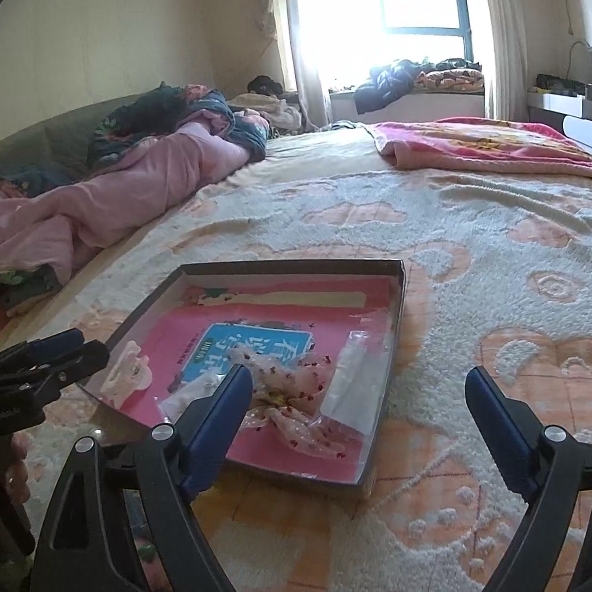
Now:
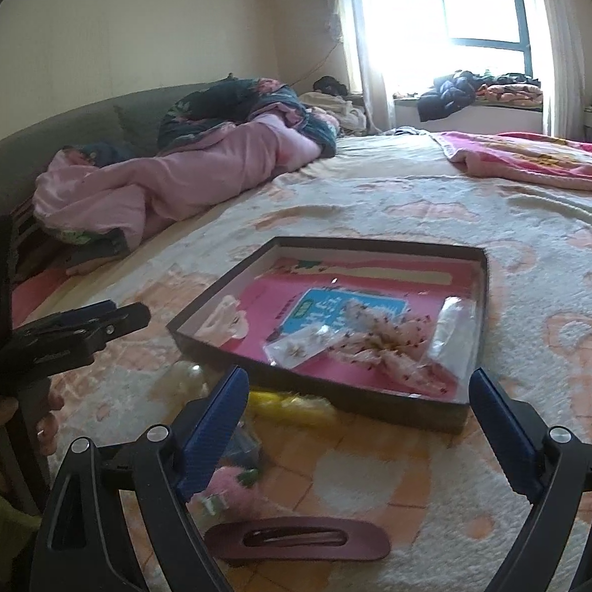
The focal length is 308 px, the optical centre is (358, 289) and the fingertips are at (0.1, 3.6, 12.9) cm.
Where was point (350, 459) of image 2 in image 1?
[247, 530]
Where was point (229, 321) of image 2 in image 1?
[130, 372]
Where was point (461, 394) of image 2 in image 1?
[365, 456]
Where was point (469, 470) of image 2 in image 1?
[375, 546]
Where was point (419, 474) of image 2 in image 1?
[319, 550]
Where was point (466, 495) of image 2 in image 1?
[371, 576]
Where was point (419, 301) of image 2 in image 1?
[326, 332]
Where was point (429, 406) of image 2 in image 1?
[316, 482]
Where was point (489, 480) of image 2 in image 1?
[399, 558]
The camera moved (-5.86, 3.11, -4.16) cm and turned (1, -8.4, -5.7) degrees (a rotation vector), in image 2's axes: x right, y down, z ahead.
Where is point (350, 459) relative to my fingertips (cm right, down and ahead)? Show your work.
In image 1: (247, 530)
Lens distortion: too large to triangulate
Depth by eye ~ 18.8 cm
Right of the camera ~ -0.5 cm
Down from the camera ~ 11.7 cm
From the fingertips = (right, down, depth) - fingertips = (-0.5, 11.7, 18.8) - (0.1, 3.6, 12.9) = (-0.6, 8.1, 5.9) cm
Between the fingers? no
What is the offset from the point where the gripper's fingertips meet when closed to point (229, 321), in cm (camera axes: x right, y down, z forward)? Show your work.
In image 1: (130, 372)
Lens distortion: too large to triangulate
Depth by eye ~ 30.3 cm
Right of the camera ~ -13.5 cm
Down from the camera ~ 3.4 cm
From the fingertips = (right, down, depth) - fingertips = (-13.5, 3.4, 30.3) - (0.1, 3.6, 12.9) = (-13.6, -0.2, 17.4) cm
Between the fingers? no
